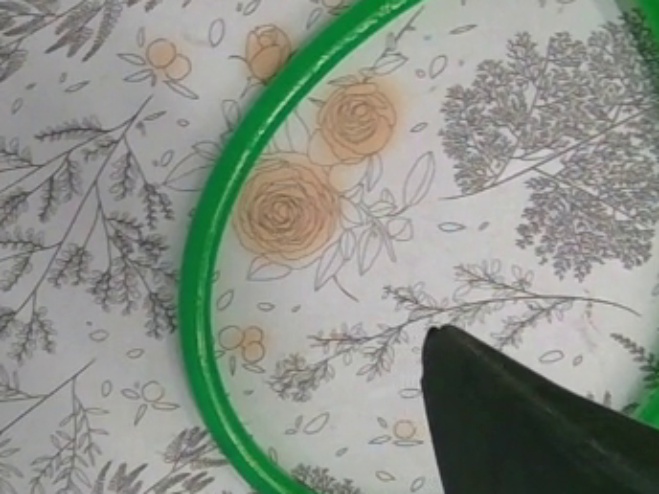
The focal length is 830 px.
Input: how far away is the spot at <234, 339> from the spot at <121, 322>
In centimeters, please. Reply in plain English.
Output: The distance separating the spot at <121, 322> and the spot at <234, 339> is roughly 4.3 cm.
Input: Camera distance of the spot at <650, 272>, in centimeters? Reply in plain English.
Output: From the lens, the spot at <650, 272> is about 31.0 cm away.
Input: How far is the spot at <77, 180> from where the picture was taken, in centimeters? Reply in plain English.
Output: The distance from the camera to the spot at <77, 180> is 29.6 cm.
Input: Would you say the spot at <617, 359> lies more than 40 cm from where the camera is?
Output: no
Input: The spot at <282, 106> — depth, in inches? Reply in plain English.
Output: The z-distance from the camera to the spot at <282, 106> is 11.3 in.
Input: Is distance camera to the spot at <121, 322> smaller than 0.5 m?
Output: yes
